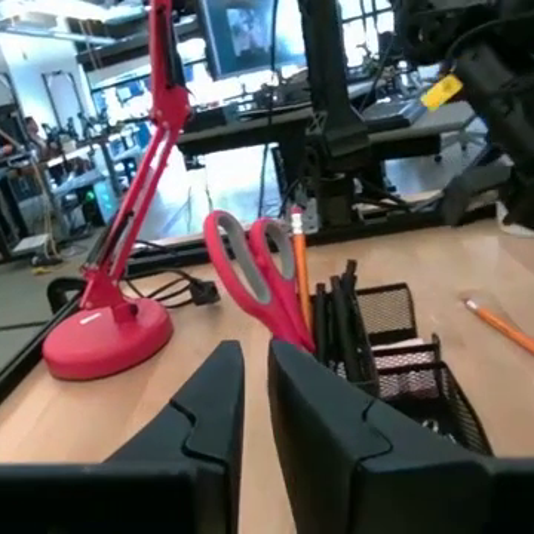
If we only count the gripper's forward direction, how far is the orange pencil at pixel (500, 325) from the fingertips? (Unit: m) approx. 0.263 meters
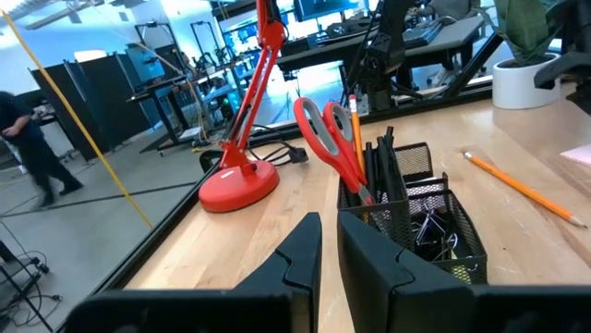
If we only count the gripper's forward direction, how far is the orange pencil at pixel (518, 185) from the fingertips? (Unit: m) approx. 0.215 meters
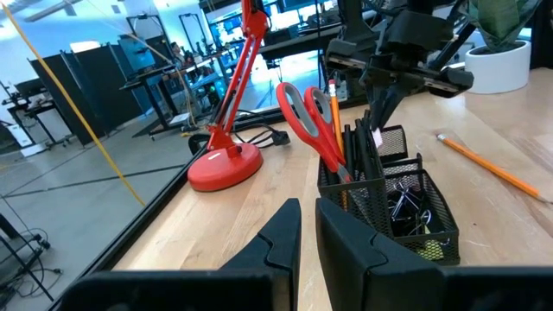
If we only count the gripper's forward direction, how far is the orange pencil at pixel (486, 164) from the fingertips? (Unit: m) approx. 0.217 meters
